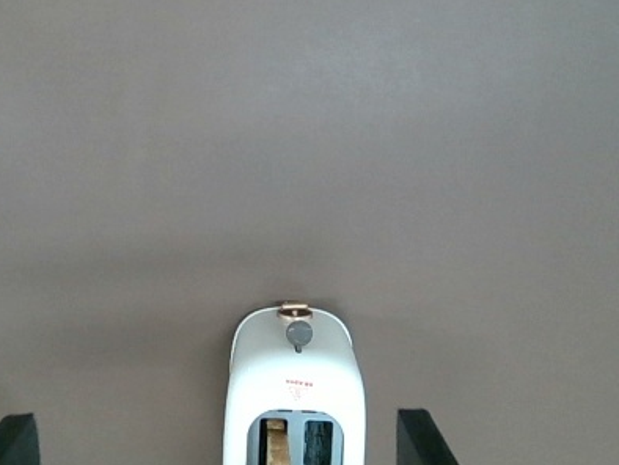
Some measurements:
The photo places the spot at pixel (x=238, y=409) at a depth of 22.2 inches.
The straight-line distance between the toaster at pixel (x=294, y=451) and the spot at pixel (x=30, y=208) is 15.7 inches.
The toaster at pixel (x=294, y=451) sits 22.7 inches from the camera.
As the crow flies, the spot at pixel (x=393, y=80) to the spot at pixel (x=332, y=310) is 10.6 inches.
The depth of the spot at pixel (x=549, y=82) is 26.9 inches.
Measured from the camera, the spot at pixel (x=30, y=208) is 26.8 inches away.
